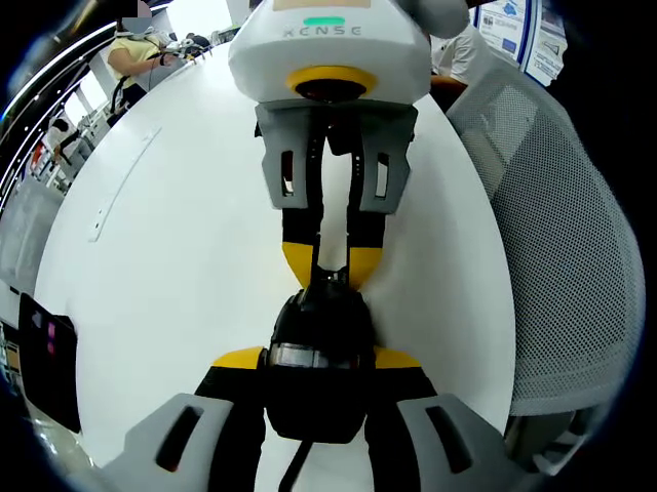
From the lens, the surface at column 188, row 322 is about 6.6 inches away.
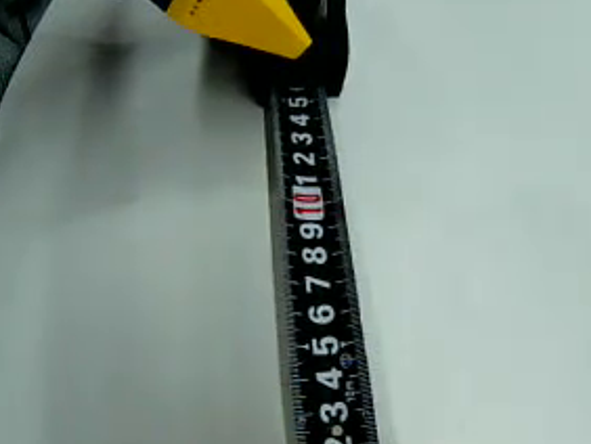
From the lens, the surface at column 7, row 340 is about 6.1 inches away.
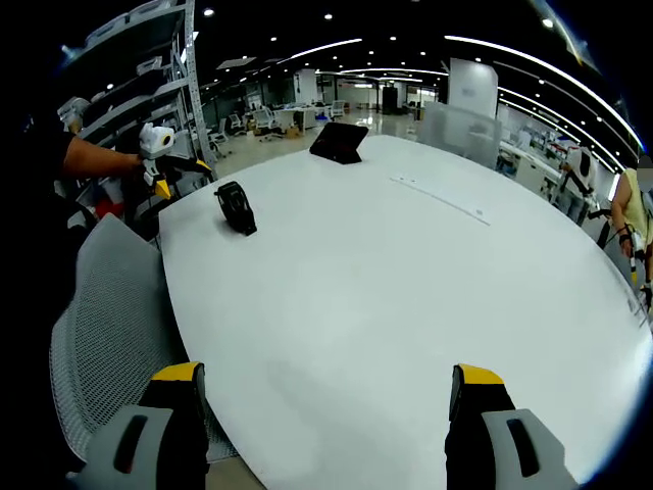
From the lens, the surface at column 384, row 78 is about 167.4 inches away.
